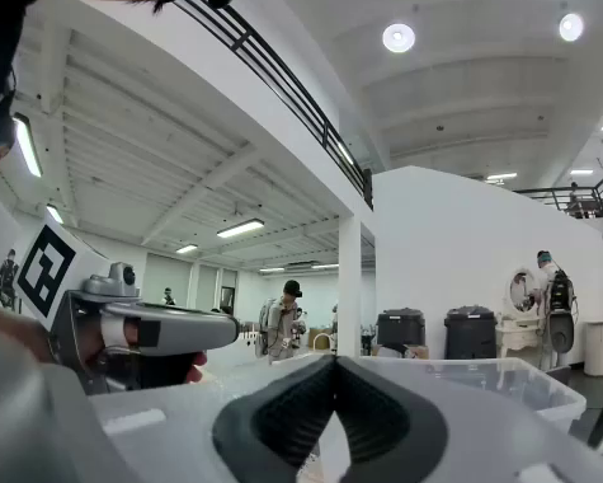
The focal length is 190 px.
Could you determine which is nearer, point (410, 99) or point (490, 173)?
point (410, 99)

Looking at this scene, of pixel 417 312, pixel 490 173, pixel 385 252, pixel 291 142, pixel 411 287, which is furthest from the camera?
pixel 490 173

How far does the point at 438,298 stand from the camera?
7.343ft

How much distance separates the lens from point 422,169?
10.034 ft

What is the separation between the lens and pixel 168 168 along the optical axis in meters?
2.147

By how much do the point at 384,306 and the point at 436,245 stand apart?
1.271m

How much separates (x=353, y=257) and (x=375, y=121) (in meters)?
4.601

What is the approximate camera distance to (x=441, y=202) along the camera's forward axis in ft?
8.695

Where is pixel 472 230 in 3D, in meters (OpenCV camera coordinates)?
(2.562, -0.232, 2.220)

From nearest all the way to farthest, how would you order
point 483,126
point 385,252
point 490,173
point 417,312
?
point 417,312 → point 385,252 → point 483,126 → point 490,173

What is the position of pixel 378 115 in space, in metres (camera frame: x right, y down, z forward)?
(2.019, -3.591, 4.625)

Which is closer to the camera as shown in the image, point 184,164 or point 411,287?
point 184,164

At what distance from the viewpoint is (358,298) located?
227.0 cm

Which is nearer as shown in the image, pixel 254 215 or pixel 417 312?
pixel 417 312

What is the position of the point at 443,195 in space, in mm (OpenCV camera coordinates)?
(2341, -843, 2665)

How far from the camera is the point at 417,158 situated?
5709 mm

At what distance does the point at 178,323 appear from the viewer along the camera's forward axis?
12.1cm

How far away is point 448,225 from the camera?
97.36 inches

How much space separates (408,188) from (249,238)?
3.522 metres

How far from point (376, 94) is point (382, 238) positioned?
3.888 metres

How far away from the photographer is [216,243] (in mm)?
4926

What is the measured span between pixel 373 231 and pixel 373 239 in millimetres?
217

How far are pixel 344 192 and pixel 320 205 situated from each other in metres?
0.586
